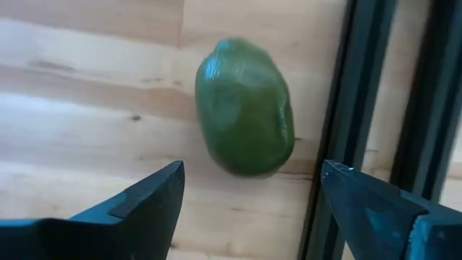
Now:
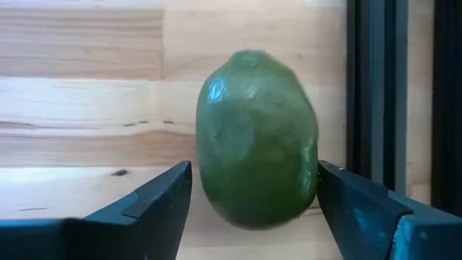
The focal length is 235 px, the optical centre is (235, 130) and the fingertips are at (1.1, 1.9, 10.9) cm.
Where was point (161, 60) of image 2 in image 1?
[179, 31]
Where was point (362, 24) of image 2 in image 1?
[354, 22]
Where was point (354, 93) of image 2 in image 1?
[337, 81]
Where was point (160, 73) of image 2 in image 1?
[177, 41]
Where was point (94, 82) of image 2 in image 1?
[122, 42]
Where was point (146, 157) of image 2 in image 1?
[157, 108]
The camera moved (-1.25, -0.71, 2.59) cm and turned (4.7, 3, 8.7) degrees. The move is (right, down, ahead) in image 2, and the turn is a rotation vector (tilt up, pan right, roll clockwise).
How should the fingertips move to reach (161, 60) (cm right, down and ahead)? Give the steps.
Match in image 1: (179, 31)
Lens distortion: small
Corrected for the turn = (179, 31) rotated by (-4.7, -3, -8.7) degrees = (155, 62)
Shift in x = 155 - 161 = -6 px, too small to triangulate
Estimated depth: about 12.0 cm
Right of the camera = (x - centre x) * depth / focal length = (161 - 235) * 12.0 / 235 = -3.8 cm
Down from the camera = (y - centre y) * depth / focal length = (60 - 130) * 12.0 / 235 = -3.6 cm
From the fingertips = (right, down, depth) - fingertips = (-3.8, -3.6, 12.0) - (1.1, 1.9, 10.9) = (-4.9, -5.5, 1.1) cm
If I closed now, would that point be between the fingertips? no
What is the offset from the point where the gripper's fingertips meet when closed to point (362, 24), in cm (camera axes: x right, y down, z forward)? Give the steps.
Match in image 1: (354, 22)
Lens distortion: small
Corrected for the turn = (354, 22) rotated by (-4.7, -3, -8.7) degrees = (320, 32)
Shift in x = 320 - 362 = -42 px
Pixels from centre = 320 - 235 = 85 px
Depth = (focal length * move right - pixels from centre * move ahead) / shift = (235 * (-1.25) - 85 * 2.59) / (-42) = (-293.75 - 220.15) / (-42) = -513.9 / (-42) = 12.2 cm
Right of the camera = (x - centre x) * depth / focal length = (362 - 235) * 12.2 / 235 = 6.6 cm
Down from the camera = (y - centre y) * depth / focal length = (24 - 130) * 12.2 / 235 = -5.5 cm
From the fingertips = (right, down, depth) - fingertips = (6.6, -5.5, 12.2) - (1.1, 1.9, 10.9) = (5.5, -7.4, 1.3) cm
If I closed now, would that point be between the fingertips? no
